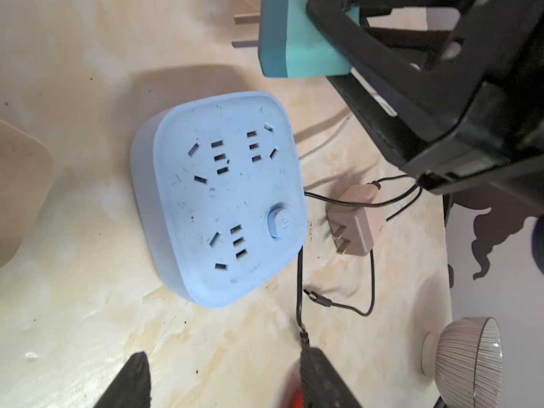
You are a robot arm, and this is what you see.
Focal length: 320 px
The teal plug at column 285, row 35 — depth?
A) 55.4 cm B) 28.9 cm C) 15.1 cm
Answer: C) 15.1 cm
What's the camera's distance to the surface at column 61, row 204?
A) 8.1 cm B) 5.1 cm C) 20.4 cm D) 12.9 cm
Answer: D) 12.9 cm
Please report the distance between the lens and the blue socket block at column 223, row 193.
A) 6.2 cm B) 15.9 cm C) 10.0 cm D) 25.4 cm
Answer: B) 15.9 cm
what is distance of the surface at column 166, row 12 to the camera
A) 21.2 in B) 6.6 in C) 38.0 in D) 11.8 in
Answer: B) 6.6 in
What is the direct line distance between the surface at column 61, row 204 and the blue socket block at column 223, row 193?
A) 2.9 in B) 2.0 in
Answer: A) 2.9 in
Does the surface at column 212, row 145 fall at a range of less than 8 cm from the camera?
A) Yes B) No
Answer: B) No
